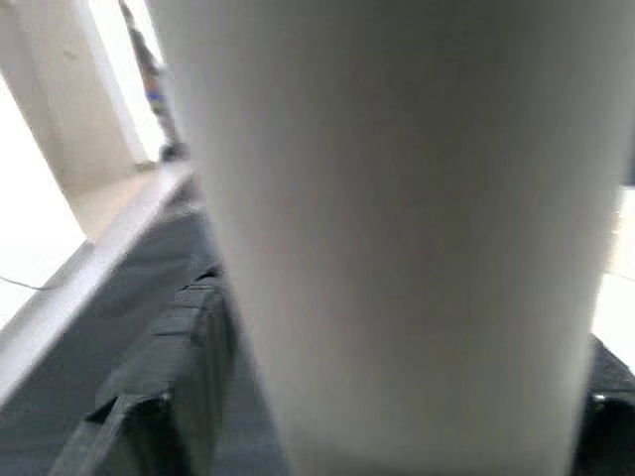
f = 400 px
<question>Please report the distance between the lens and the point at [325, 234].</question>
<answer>4.4 cm</answer>
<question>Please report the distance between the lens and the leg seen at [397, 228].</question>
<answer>4.3 cm</answer>
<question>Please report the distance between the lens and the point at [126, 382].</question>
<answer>6.0 cm</answer>
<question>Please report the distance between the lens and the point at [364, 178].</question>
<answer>4.1 cm</answer>
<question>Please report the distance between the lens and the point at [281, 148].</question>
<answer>4.1 cm</answer>
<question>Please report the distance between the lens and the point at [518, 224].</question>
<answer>4.4 cm</answer>
